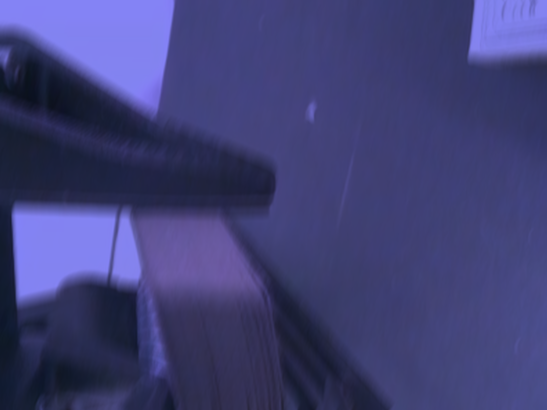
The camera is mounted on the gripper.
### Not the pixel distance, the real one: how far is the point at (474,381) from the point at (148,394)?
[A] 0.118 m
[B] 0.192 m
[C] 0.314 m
B

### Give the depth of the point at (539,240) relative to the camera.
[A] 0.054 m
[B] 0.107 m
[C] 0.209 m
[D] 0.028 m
C

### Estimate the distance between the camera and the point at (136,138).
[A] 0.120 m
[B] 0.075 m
A

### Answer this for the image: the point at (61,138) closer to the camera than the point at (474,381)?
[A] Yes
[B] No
A

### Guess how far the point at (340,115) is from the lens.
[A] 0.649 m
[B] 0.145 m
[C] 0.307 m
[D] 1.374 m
C

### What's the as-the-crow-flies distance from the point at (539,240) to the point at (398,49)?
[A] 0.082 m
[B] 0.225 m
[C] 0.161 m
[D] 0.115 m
D

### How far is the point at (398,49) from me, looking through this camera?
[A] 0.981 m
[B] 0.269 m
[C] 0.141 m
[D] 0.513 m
B

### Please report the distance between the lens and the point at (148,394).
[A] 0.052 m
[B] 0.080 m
B

